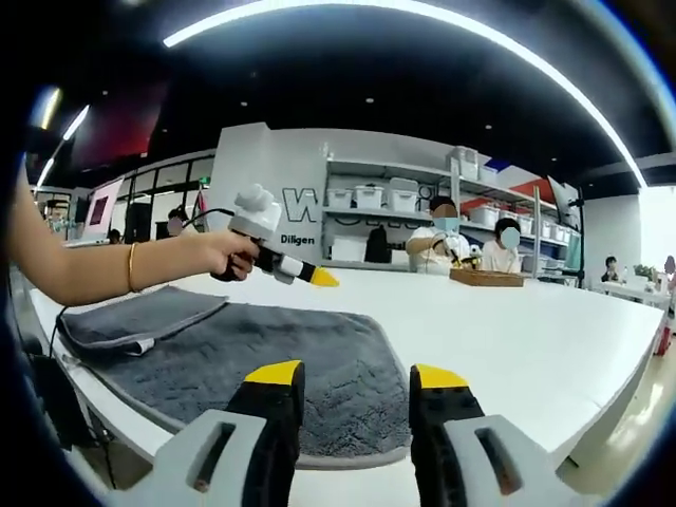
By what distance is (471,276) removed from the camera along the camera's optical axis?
886mm

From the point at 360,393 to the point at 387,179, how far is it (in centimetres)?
292.4

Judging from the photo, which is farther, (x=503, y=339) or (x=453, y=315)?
(x=453, y=315)

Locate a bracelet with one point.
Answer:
(130, 269)

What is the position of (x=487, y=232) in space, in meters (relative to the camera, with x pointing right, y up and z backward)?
(2.037, 0.463, -2.842)

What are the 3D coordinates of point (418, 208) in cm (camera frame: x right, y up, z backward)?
(96.8, 77.8, -296.7)

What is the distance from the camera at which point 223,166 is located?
2.552m

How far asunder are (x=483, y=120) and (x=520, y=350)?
3161 millimetres

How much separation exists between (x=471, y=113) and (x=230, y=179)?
331.3cm

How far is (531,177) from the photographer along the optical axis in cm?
298.1

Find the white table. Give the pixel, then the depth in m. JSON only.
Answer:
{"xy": [507, 329], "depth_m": 0.341}

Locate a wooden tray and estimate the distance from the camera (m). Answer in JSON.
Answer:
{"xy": [486, 277], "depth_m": 0.863}

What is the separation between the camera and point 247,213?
288 mm

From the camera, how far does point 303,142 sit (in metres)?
2.782

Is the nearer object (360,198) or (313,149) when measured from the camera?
(360,198)

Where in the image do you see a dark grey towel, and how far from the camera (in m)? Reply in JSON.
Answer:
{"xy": [297, 354], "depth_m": 0.243}

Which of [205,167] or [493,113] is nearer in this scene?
[493,113]

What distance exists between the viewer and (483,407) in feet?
0.479

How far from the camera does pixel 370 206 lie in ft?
7.476

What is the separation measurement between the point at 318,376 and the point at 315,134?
327.6 cm

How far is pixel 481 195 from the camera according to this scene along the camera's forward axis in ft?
9.334
